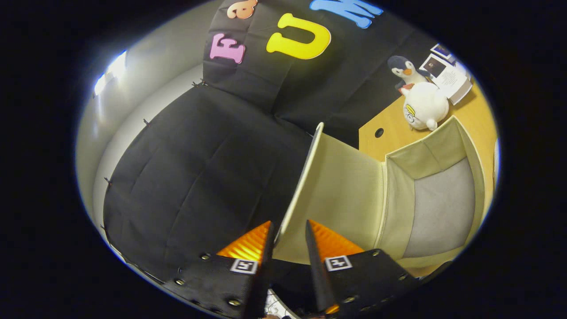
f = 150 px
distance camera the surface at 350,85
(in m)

0.603 m

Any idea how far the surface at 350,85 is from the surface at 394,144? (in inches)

16.6 in

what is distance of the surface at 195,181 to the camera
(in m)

0.632 m

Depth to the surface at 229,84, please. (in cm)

85.5 cm

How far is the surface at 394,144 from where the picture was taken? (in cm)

46.0 cm

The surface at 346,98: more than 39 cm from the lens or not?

yep

